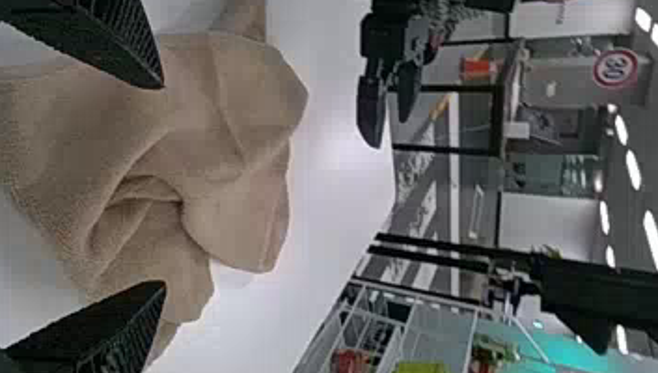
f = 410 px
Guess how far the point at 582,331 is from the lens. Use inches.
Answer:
78.8 inches
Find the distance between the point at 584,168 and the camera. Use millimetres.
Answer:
8021 millimetres
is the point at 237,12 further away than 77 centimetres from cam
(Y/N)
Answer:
N
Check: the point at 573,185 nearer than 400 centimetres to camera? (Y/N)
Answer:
N
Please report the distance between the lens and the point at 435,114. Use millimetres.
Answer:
4852 millimetres
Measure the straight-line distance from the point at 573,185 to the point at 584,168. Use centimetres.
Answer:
38.6 centimetres
